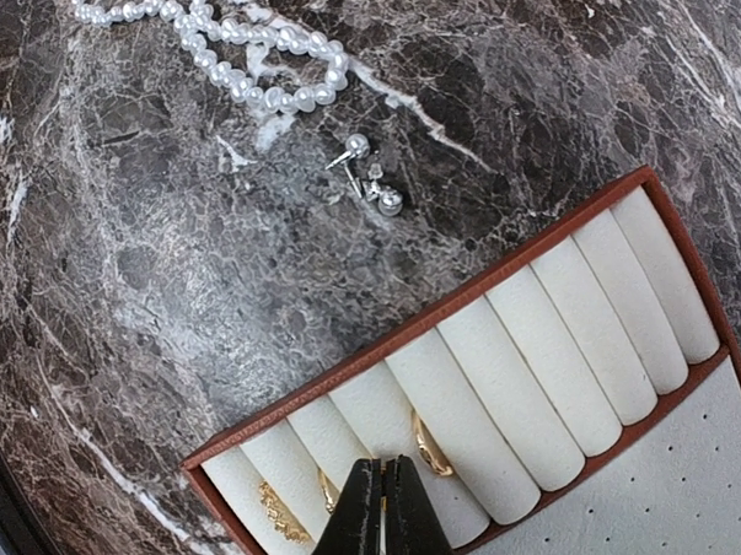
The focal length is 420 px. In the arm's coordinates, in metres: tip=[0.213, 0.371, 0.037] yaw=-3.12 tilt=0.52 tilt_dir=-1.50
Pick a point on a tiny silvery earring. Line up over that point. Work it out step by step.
Tiny silvery earring: at (356, 144)
Going straight down, the gripper lands at: (386, 438)
Error right in the image ≈ -0.008 m
Error up in the image ≈ 0.087 m
Image right, in the arm's axes = (cos(yaw), sin(yaw)) = (cos(-3.12), sin(-3.12)) = (-1.000, -0.022)
Image up, in the arm's axes = (-sin(yaw), cos(yaw)) = (0.022, -1.000)
Move = error right × image right + error up × image up = -0.008 × (-1.000, -0.022) + 0.087 × (0.022, -1.000) = (0.010, -0.087) m
Target = tip + move = (0.213, 0.371) + (0.010, -0.087) = (0.223, 0.284) m
Distance to move = √(0.010² + (-0.087)²) = 0.088 m
Lined up already (within 0.02 m)? 0.088 ≥ 0.02, so no
